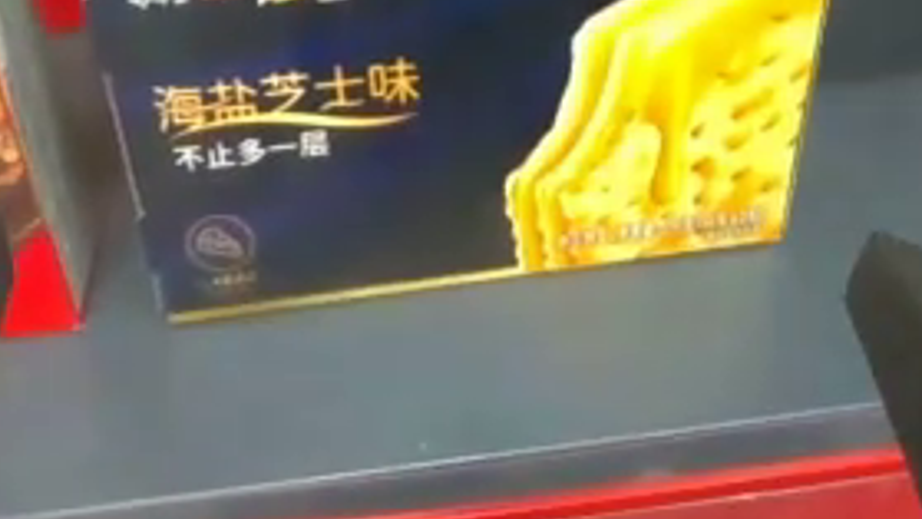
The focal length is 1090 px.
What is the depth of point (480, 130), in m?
0.23
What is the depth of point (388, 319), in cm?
24.9
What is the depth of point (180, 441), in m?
0.23
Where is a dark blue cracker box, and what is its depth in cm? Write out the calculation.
Pixel: (480, 64)
Edges: (110, 100), (828, 4)
Size in the image = sqrt((828 - 110)^2 + (100 - 4)^2) = 724 px
Actual size ≈ 14.8 cm
Depth = focal length * actual size / size in the image = 1090 * 14.8 / 724 = 22.3 cm
